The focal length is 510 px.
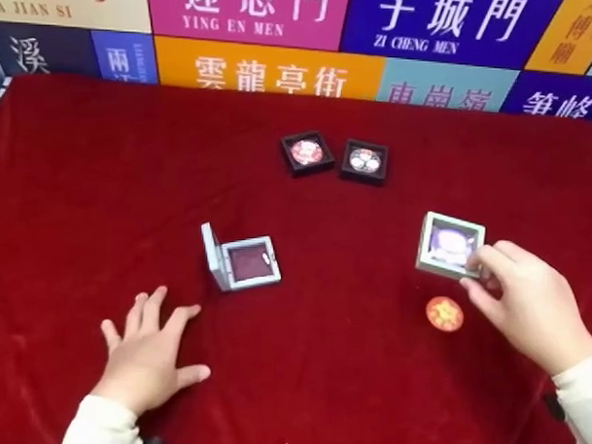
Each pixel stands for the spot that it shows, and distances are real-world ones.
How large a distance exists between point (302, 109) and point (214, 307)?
0.404m

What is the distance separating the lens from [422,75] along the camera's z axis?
897 mm

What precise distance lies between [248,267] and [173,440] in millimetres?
235

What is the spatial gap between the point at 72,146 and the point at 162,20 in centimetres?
24.7

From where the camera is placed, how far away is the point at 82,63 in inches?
34.77

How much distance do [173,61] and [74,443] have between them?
63.2 cm

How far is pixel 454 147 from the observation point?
86.2 cm

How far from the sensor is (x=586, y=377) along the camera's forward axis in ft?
1.565

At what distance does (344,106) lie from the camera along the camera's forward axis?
35.94 inches

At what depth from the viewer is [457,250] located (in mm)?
601

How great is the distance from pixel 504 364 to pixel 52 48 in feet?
2.805

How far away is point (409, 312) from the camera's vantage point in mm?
692

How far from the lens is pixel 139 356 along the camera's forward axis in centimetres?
54.5

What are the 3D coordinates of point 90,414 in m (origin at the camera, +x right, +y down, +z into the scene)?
(-0.199, 0.186, 0.486)

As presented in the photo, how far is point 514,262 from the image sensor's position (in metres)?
0.531

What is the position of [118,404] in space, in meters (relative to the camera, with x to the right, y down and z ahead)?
(-0.173, 0.178, 0.492)

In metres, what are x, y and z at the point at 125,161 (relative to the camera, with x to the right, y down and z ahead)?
(-0.267, -0.094, 0.790)

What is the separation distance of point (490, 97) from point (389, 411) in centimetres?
59.1
